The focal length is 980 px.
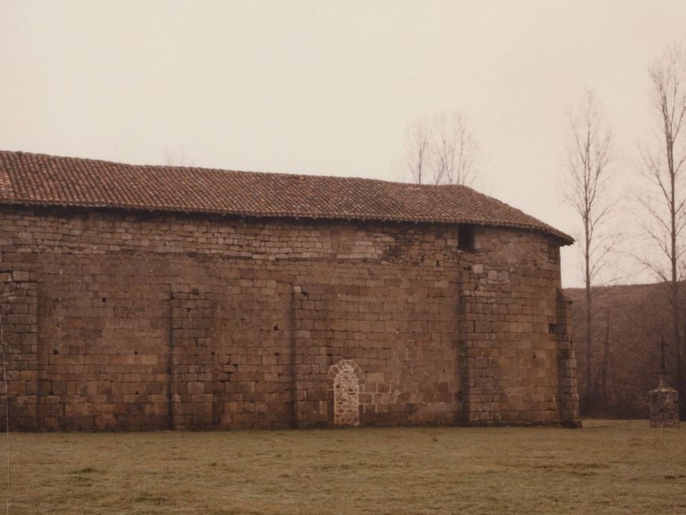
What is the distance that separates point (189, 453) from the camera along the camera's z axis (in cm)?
1661

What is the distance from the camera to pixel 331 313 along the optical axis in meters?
24.0

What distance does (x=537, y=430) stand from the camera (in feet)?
79.5

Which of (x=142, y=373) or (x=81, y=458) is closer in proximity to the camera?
(x=81, y=458)

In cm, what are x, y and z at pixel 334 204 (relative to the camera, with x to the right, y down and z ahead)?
(-20, -135, 2480)

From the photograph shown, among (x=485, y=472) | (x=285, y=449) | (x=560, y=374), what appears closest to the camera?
(x=485, y=472)

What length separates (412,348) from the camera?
24.6 m

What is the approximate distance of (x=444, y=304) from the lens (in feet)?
82.3

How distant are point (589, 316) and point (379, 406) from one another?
16205mm

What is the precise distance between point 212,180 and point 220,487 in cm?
1370

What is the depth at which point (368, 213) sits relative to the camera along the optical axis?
24.4 meters

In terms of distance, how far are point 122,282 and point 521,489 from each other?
487 inches

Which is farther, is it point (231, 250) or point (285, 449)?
point (231, 250)

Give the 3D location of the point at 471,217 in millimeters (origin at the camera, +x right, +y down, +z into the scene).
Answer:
(3311, -1031, 25242)

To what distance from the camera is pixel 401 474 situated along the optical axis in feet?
46.6

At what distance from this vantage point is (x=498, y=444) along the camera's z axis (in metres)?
19.3

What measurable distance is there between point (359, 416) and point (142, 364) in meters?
5.42

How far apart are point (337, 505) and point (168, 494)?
6.99 feet

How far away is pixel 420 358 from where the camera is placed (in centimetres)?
2465

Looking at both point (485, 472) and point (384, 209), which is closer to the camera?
point (485, 472)

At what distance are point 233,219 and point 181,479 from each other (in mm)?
10895

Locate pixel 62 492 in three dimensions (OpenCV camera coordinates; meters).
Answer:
(-3.43, 2.87, 11.95)

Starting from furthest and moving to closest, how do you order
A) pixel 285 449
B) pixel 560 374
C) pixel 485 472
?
pixel 560 374, pixel 285 449, pixel 485 472
